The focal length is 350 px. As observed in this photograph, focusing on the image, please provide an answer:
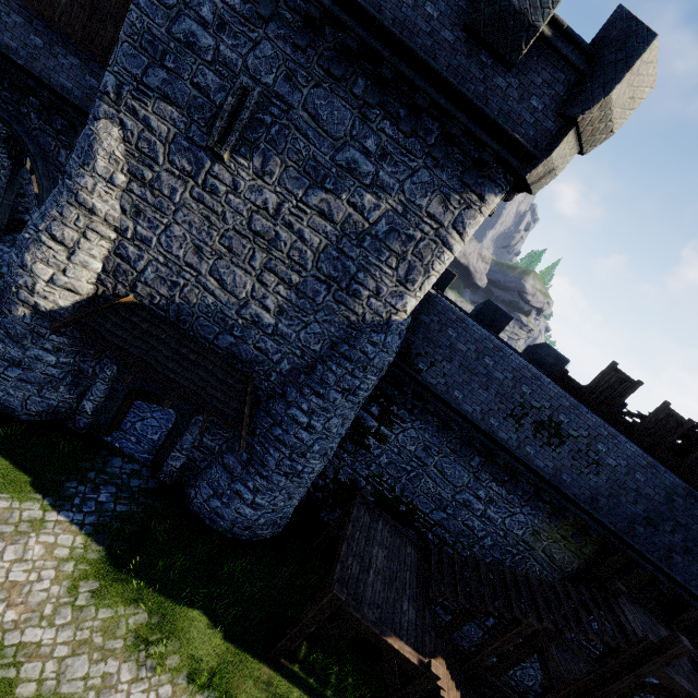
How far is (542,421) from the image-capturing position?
11.4 m

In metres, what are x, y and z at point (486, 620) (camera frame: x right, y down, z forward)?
(5.55, 10.90, 14.04)

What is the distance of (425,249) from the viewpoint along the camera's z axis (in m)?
9.38

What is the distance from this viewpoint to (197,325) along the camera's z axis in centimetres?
1052

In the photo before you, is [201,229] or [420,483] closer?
[201,229]

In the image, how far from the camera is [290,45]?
8125 millimetres

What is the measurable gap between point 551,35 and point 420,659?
14.5m

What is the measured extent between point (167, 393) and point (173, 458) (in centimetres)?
237

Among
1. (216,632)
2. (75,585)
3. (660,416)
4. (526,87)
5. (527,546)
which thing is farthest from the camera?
(527,546)

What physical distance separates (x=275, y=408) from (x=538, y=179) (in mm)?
9445

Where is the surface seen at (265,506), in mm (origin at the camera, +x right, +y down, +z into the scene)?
(-2729, 5154, 11414)

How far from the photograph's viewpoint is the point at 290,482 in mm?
11312

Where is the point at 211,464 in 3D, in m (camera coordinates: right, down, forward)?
(-4.75, 3.96, 12.02)

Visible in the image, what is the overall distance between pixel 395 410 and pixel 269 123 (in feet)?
31.7

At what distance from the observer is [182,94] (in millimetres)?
8594

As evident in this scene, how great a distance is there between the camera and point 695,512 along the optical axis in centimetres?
1102

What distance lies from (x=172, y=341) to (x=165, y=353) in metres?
0.41

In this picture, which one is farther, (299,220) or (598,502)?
(598,502)

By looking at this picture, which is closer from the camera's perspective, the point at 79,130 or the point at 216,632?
the point at 216,632

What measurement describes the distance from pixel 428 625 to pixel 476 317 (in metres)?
11.1

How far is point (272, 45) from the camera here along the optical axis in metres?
8.15

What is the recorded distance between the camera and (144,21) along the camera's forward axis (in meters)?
8.16

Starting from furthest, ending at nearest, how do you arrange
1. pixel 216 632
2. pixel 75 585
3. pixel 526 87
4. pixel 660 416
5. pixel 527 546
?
pixel 527 546 → pixel 660 416 → pixel 216 632 → pixel 75 585 → pixel 526 87
